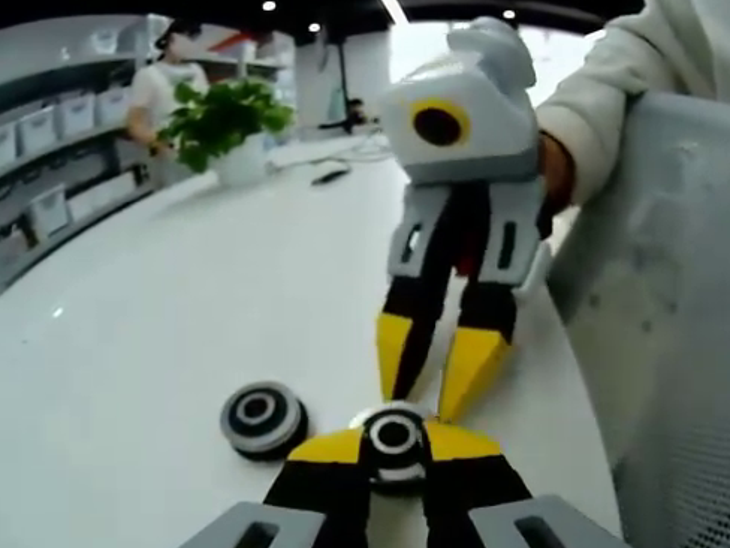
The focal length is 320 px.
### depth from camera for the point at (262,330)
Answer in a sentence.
The photo places the point at (262,330) at a depth of 0.224 m.

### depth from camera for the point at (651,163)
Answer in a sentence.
The photo places the point at (651,163) at a depth of 0.156 m.

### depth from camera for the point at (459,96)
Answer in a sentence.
The photo places the point at (459,96) at a depth of 0.117 m.

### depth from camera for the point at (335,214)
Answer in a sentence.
The photo places the point at (335,214) at a depth of 0.437 m.

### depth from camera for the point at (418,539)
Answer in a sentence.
The photo places the point at (418,539) at a depth of 0.091 m.

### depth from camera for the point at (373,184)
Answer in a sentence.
The photo places the point at (373,184) at a depth of 0.572 m.

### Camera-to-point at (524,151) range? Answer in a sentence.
The camera is separated from the point at (524,151) by 0.128 m.

